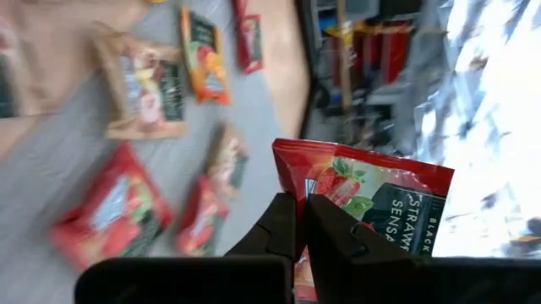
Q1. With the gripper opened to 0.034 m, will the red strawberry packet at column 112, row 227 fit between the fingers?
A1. No.

